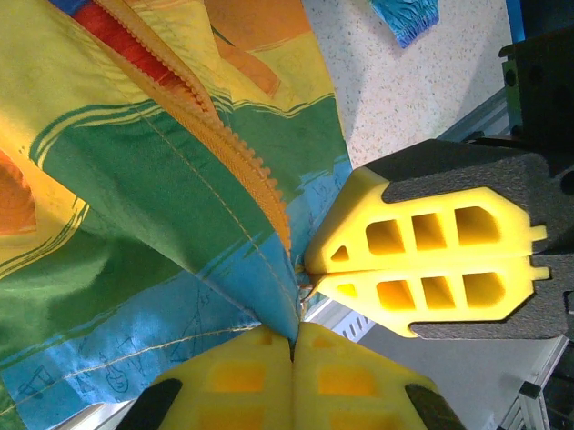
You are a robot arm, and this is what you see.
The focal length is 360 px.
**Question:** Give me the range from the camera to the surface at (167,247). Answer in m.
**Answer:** 0.083 meters

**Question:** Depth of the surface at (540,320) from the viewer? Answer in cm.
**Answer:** 9.3 centimeters

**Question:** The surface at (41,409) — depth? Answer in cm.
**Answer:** 17.3 centimeters

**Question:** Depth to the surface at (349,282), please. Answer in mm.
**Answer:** 109 millimeters

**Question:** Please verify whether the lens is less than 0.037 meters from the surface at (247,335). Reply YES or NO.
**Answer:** NO

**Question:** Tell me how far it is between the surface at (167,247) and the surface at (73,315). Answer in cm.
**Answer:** 12.7 centimeters

